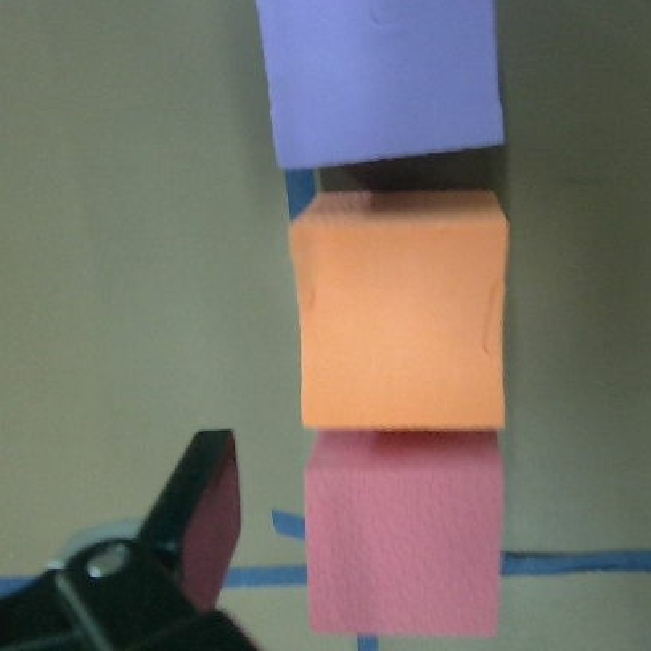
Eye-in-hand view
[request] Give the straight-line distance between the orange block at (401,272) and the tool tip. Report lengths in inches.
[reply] Around 2.3 in
